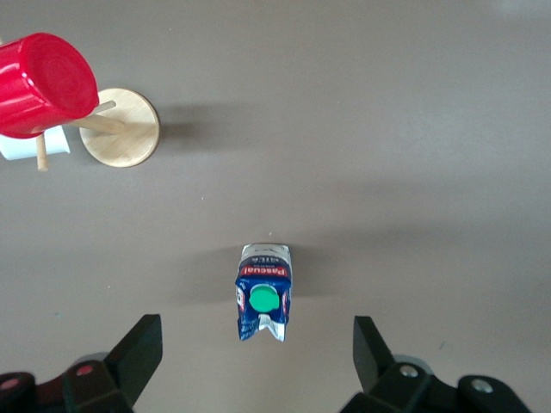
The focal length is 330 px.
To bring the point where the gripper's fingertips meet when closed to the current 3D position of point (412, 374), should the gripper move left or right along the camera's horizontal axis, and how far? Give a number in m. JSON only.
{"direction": "right", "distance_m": 0.052}

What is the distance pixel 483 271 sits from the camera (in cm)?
59.9

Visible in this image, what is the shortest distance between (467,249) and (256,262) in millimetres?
400

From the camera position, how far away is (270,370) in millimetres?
613

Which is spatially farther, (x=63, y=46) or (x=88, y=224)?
(x=88, y=224)

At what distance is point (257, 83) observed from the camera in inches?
21.41

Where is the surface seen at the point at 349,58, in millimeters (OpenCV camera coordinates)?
(117, -248, 543)

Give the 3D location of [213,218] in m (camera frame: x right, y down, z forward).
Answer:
(-0.110, 0.014, 0.572)

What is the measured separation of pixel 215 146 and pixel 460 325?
54.7 cm

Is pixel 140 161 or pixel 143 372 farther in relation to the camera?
pixel 140 161

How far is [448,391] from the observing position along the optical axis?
0.103 meters

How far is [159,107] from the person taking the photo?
544mm

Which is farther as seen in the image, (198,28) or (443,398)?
(198,28)

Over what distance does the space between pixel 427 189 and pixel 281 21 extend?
1.220 feet

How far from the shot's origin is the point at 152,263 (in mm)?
580

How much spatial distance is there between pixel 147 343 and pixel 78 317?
56.1 centimetres

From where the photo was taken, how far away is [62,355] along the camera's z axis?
596 mm

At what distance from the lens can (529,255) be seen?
0.598 metres

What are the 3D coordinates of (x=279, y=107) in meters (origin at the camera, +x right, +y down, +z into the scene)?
(0.002, -0.170, 0.550)

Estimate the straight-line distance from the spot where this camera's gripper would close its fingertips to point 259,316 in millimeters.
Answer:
243

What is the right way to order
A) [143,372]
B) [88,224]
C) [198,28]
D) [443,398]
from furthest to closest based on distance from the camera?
[88,224]
[198,28]
[143,372]
[443,398]

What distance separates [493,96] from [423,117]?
12.5 cm

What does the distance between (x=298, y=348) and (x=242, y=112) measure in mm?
429

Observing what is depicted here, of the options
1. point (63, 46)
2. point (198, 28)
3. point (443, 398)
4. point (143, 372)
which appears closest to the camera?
point (443, 398)

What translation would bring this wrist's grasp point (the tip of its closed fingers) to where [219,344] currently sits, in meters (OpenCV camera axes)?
(-0.097, 0.182, 0.439)

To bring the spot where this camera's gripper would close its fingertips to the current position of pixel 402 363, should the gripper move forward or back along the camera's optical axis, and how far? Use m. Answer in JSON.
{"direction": "back", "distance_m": 0.053}

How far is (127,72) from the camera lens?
0.535 metres
